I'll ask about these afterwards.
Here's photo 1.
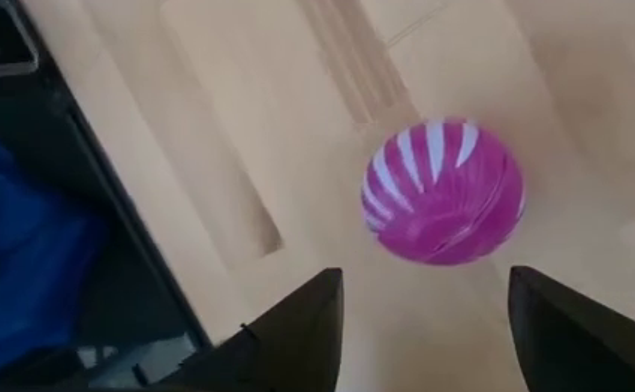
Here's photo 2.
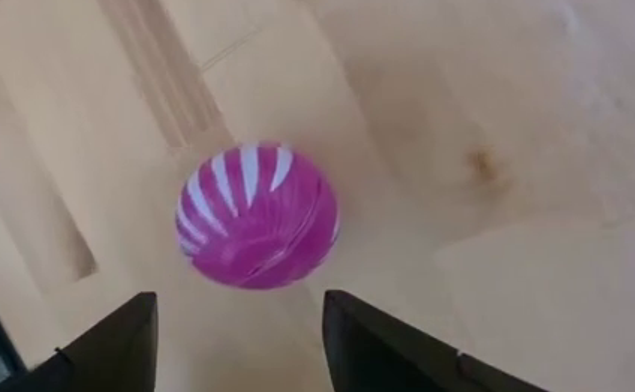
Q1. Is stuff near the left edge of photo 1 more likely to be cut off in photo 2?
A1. Yes.

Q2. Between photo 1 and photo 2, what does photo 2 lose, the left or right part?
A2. Left.

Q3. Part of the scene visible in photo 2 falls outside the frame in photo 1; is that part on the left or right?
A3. Right.

